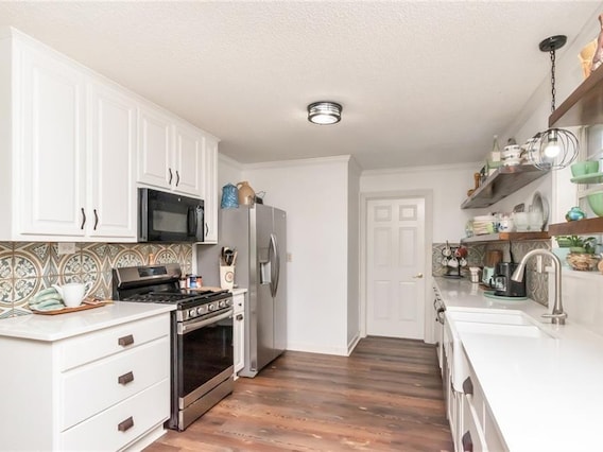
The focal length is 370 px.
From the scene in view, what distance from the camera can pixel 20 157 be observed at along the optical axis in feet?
5.94

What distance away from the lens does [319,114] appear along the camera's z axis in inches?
105

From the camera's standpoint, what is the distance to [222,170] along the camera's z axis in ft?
14.2

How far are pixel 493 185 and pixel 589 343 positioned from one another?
164cm

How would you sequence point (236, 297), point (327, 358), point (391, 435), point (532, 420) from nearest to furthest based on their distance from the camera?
point (532, 420)
point (391, 435)
point (236, 297)
point (327, 358)

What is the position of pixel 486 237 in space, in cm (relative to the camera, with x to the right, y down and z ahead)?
(146, 9, 302)

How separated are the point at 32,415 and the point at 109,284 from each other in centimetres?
110

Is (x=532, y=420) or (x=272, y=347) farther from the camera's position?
(x=272, y=347)

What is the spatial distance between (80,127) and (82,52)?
41 centimetres

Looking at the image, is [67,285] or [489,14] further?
[67,285]

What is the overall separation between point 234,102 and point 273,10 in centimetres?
110

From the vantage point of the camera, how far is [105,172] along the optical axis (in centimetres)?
232

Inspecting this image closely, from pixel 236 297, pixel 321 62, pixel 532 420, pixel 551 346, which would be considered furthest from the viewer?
pixel 236 297

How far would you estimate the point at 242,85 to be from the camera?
236 centimetres

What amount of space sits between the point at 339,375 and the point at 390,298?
1793 millimetres

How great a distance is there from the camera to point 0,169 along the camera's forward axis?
182 cm

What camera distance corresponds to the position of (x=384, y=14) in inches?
65.1

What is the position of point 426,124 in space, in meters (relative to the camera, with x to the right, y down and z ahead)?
(1.04, -0.85, 3.19)

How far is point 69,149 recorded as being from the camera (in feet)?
6.78

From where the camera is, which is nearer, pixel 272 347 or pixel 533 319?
pixel 533 319

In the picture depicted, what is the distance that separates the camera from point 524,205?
300cm

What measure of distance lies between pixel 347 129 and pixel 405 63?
125 cm

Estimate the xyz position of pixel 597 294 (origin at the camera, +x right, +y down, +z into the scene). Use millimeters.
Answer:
(1348, 313, 1761)
